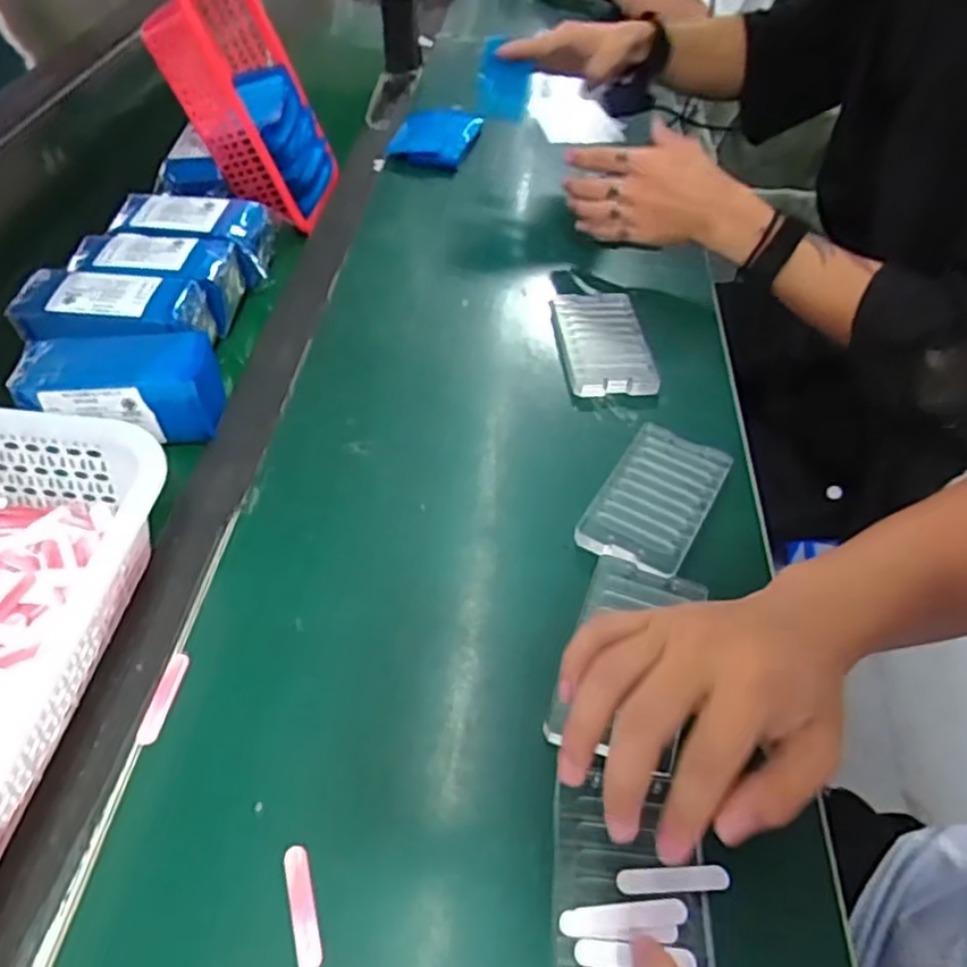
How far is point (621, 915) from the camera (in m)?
0.319
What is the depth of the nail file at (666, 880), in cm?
32.9
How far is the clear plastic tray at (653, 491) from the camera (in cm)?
49.2
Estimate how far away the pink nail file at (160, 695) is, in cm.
39.0
